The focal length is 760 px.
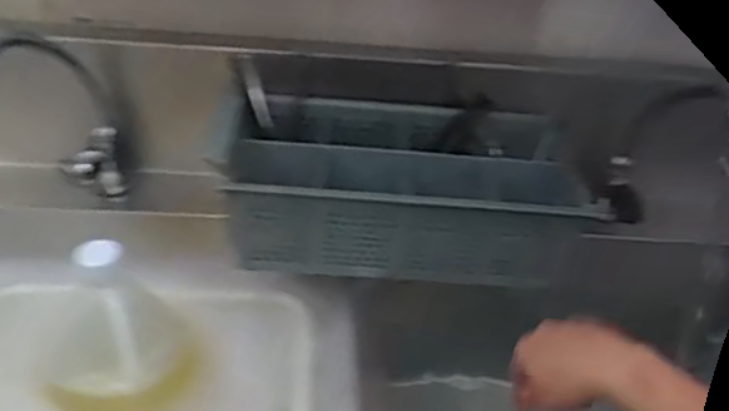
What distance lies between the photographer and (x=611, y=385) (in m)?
0.521

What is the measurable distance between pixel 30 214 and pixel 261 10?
0.448 m

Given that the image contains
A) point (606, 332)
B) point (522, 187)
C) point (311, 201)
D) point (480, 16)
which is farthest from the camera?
point (480, 16)

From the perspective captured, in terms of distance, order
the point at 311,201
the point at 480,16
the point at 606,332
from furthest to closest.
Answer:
the point at 480,16 → the point at 311,201 → the point at 606,332

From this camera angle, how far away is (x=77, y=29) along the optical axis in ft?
2.859

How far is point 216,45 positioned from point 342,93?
154 mm

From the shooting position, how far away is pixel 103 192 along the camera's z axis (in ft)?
2.926

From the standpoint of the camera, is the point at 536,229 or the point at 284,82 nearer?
the point at 536,229

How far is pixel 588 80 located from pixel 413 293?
1.068ft

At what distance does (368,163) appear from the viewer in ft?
2.660

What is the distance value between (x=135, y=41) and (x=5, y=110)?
0.655 feet

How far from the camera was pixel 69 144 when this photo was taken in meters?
0.962

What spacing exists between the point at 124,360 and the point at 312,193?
0.244m

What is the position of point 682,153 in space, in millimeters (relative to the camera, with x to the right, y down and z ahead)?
(366, -60, 872)

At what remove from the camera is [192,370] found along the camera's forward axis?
2.480ft

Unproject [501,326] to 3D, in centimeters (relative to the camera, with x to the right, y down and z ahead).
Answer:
(15.8, 13.9, 87.3)

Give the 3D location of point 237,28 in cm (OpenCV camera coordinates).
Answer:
(-19.2, -26.7, 114.1)

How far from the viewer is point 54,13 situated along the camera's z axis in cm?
91.3

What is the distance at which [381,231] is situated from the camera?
2.545ft

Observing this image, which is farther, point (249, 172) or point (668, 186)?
point (668, 186)

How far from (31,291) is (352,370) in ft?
1.254

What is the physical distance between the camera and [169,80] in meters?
0.897

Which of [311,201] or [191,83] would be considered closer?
[311,201]
